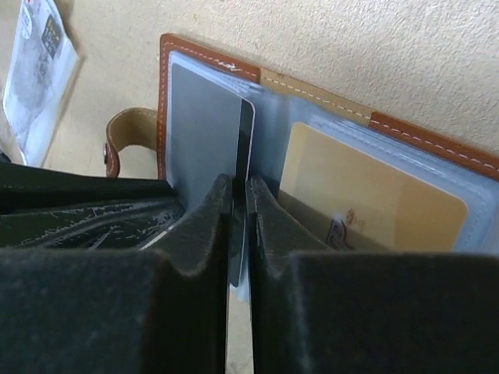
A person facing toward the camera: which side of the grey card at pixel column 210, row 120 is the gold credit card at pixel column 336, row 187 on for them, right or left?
Left.
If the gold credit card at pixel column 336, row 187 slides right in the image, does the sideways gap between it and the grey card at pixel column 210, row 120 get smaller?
No.
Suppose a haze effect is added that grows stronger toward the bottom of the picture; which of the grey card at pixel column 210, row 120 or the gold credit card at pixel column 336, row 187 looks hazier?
The gold credit card.
